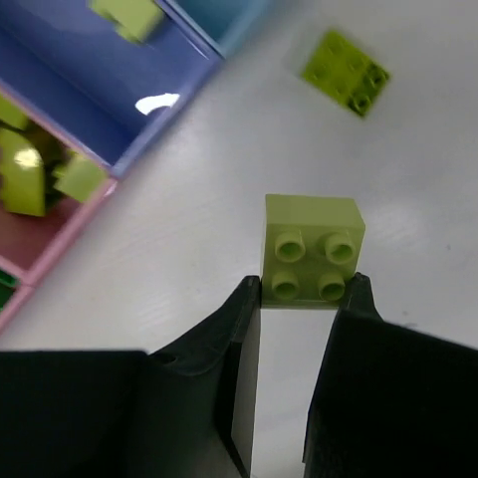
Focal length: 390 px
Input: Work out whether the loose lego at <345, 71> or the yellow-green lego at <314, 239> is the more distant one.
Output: The loose lego.
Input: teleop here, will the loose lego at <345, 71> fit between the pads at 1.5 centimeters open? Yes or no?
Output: No.
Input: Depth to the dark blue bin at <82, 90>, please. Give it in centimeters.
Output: 22.9 centimeters.
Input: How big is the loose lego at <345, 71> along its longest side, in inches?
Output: 1.9 inches.
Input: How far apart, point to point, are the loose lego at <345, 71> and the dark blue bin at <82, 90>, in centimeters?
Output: 15.6 centimeters.
